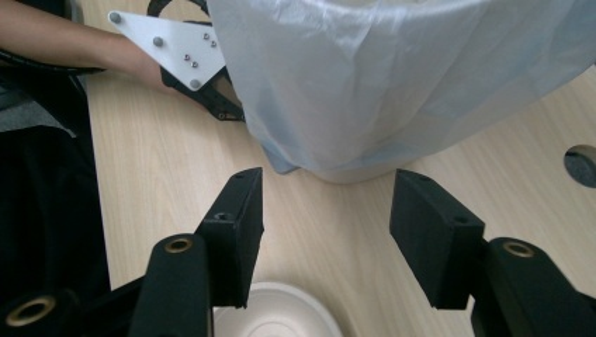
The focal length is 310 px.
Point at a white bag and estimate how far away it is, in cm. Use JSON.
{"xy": [394, 76], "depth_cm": 11.9}
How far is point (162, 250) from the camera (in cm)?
6.5
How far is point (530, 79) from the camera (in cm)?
14.1
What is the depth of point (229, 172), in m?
0.34
